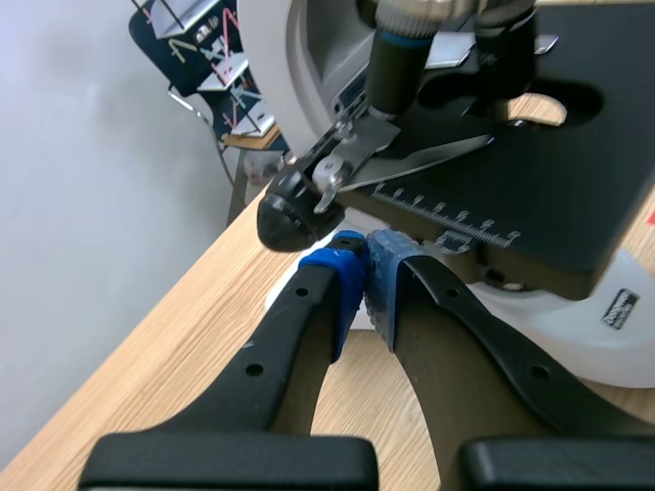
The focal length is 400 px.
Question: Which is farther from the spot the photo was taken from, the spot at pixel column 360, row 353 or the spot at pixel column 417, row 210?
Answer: the spot at pixel column 360, row 353

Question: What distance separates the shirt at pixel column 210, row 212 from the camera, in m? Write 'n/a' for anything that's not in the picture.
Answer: n/a

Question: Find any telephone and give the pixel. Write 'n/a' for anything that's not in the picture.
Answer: n/a

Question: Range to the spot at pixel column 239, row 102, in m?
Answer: 1.178 m

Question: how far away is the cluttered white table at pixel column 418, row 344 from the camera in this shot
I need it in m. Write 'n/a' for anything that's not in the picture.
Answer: n/a

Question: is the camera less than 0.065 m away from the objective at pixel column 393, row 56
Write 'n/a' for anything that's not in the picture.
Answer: nope

